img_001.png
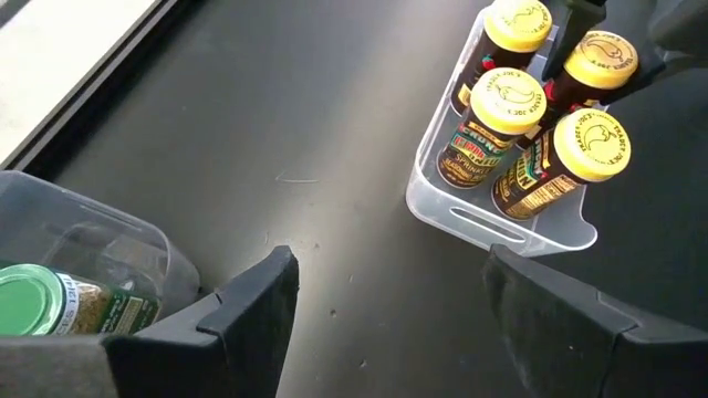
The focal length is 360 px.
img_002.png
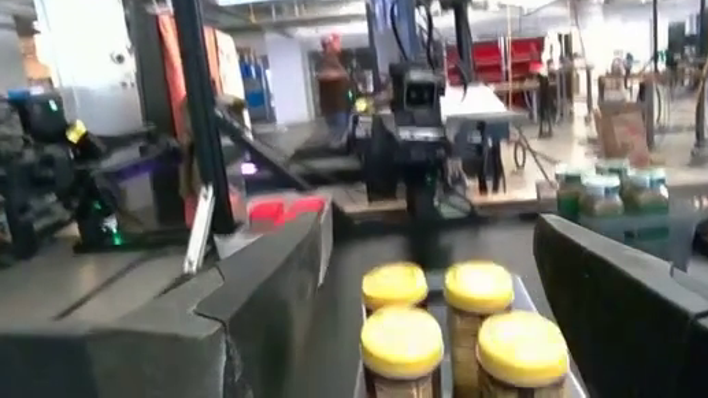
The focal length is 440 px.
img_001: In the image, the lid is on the right.
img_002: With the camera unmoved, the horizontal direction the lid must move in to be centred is left.
